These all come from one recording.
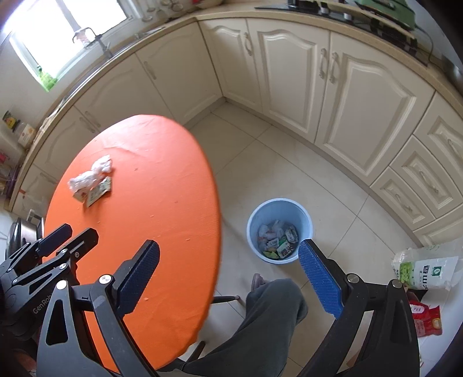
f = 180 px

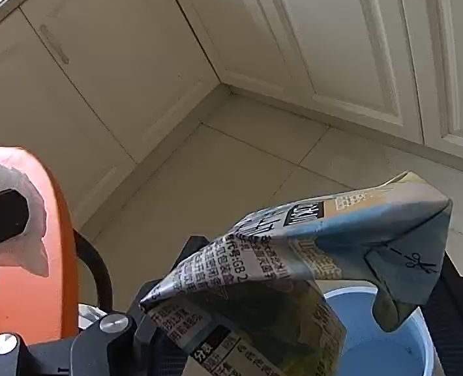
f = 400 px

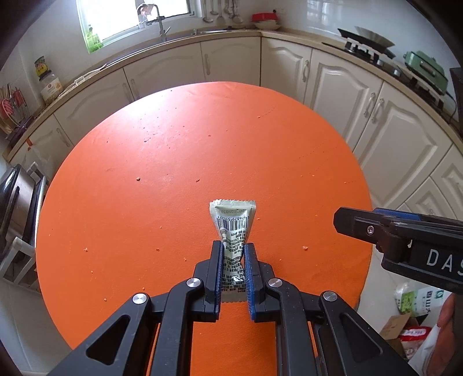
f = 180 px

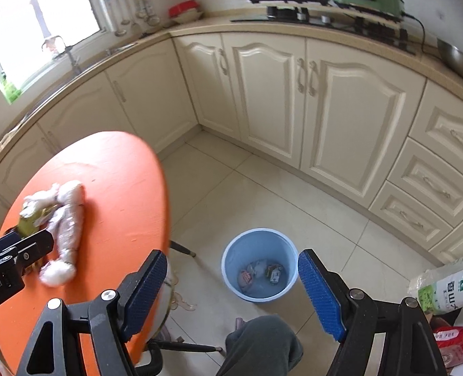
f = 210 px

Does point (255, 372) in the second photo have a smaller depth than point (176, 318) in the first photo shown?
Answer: yes
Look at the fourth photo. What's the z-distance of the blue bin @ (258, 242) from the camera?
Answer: about 0.717 metres
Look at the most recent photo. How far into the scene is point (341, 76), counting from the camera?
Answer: about 0.533 metres
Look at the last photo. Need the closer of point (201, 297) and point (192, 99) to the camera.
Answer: point (201, 297)
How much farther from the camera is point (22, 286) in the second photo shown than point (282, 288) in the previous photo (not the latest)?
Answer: 0.195 metres
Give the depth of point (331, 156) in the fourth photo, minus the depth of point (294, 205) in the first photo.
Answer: 0.168 metres
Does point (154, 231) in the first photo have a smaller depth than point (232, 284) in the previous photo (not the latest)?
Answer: no
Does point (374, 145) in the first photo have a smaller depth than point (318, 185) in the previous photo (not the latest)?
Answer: no
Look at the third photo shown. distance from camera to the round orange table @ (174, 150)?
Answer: about 0.264 metres
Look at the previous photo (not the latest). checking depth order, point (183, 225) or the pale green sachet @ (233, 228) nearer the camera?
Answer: the pale green sachet @ (233, 228)
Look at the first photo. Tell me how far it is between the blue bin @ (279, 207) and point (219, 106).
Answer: about 1.016 metres
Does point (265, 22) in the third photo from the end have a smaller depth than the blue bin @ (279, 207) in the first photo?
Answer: no
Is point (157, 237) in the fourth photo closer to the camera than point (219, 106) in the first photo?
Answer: yes
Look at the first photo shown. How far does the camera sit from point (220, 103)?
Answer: about 1.305 metres
